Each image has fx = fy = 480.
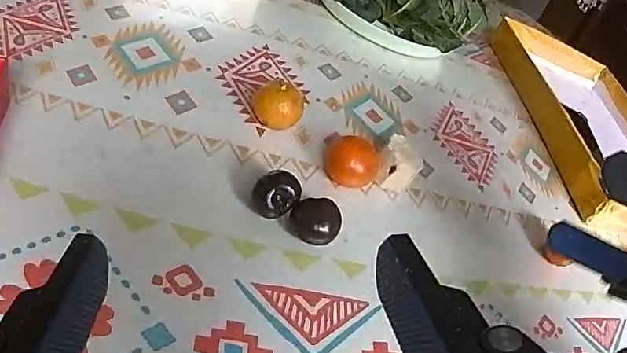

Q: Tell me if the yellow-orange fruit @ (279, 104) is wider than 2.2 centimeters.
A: yes
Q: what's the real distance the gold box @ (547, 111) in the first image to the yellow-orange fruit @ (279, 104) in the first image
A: They're about 32.3 centimeters apart.
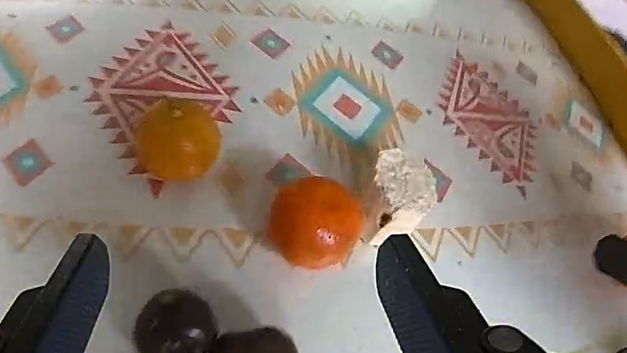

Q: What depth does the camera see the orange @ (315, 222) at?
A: 16.5 centimeters or so.
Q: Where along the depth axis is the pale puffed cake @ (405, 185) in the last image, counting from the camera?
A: 18.6 centimeters or so.
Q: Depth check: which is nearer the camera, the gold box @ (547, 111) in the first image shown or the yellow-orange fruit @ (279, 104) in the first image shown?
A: The yellow-orange fruit, I think.
